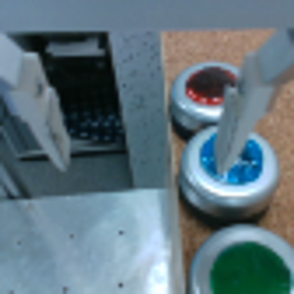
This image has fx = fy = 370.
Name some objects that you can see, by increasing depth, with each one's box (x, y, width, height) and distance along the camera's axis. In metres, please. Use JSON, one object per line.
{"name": "silver tin with green contents", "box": [189, 224, 105, 70], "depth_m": 0.213}
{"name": "silver tin with blue contents", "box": [178, 126, 102, 94], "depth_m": 0.241}
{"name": "silver tin with red contents", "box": [172, 63, 66, 70], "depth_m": 0.297}
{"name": "black keyboard", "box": [46, 35, 80, 115], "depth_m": 2.013}

